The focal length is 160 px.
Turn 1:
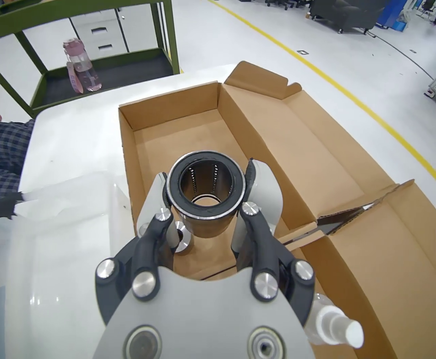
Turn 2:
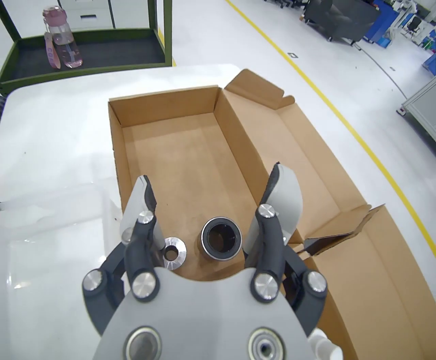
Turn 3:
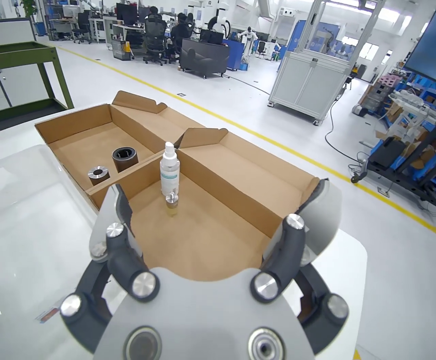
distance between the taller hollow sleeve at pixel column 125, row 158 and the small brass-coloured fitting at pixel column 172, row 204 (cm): 14.7
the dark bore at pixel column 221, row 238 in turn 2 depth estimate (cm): 23.9
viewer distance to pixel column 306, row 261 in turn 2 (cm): 21.4
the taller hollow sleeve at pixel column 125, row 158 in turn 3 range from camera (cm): 35.8
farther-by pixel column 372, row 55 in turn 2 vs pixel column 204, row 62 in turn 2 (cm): 126.3
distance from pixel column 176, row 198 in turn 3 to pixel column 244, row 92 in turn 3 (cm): 353.4
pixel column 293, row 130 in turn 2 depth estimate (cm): 42.4
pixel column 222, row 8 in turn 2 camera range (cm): 229.1
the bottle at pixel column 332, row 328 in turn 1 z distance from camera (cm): 9.8
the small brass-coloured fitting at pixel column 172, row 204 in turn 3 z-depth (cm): 34.0
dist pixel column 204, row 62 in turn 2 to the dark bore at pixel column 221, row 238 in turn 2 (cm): 171.2
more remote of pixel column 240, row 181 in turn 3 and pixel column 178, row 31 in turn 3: pixel column 178, row 31 in turn 3
